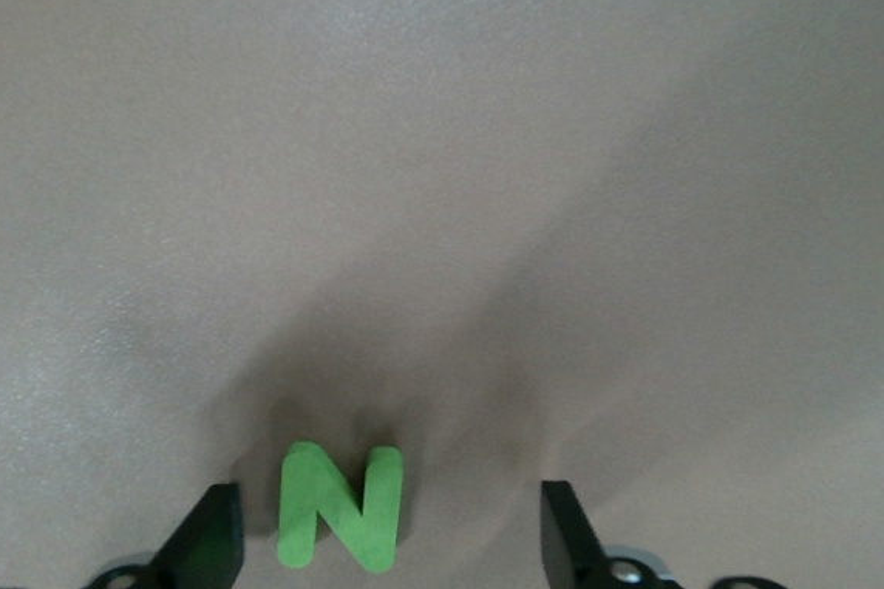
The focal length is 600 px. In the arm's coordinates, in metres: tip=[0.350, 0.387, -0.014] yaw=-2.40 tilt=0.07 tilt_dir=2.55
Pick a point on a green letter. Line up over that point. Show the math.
Green letter: at (314, 487)
Where the gripper would land: (390, 500)
Error right in the image ≈ -0.018 m
Error up in the image ≈ 0.015 m
Image right, in the arm's axes = (cos(yaw), sin(yaw)) = (cos(-2.40), sin(-2.40)) = (-0.737, -0.675)
Image up, in the arm's axes = (-sin(yaw), cos(yaw)) = (0.675, -0.737)
Move = error right × image right + error up × image up = -0.018 × (-0.737, -0.675) + 0.015 × (0.675, -0.737) = (0.023, 0.001) m
New position = tip + move = (0.350, 0.387) + (0.023, 0.001) = (0.373, 0.388) m
Length of the move = √(0.023² + 0.001²) = 0.023 m
Lined up already (within 0.02 m)? 0.023 ≥ 0.02, so no
